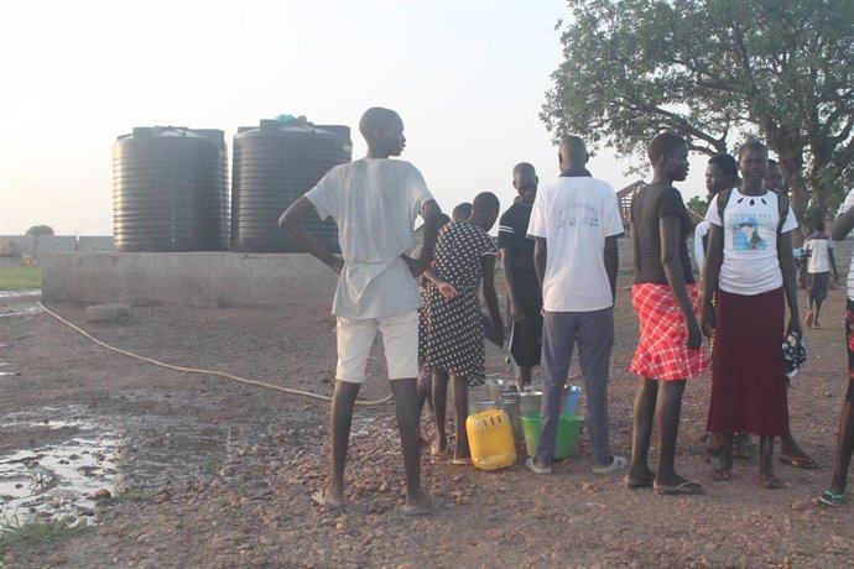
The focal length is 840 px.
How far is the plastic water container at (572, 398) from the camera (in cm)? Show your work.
Edges: (574, 385), (568, 415)
Actual span ≈ 18.0 cm
Span in the image = sqrt((574 - 568)^2 + (415 - 385)^2) = 31 px
Depth = focal length * actual span / span in the image = 840 * 18.0 / 31 = 487.7 cm
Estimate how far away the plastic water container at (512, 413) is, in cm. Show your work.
Edges: (511, 391), (516, 443)
Actual span ≈ 30.7 cm
Span in the image = sqrt((516 - 511)^2 + (443 - 391)^2) = 52 px
Depth = focal length * actual span / span in the image = 840 * 30.7 / 52 = 495.9 cm
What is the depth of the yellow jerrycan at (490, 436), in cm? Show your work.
Edges: (490, 408), (490, 471)
Actual span ≈ 33.1 cm
Span in the image = 471 - 408 = 63 px
Depth = focal length * actual span / span in the image = 840 * 33.1 / 63 = 441.3 cm
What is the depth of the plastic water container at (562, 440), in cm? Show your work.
Edges: (520, 423), (584, 423)
Actual span ≈ 34.9 cm
Span in the image = 584 - 520 = 64 px
Depth = focal length * actual span / span in the image = 840 * 34.9 / 64 = 458.1 cm
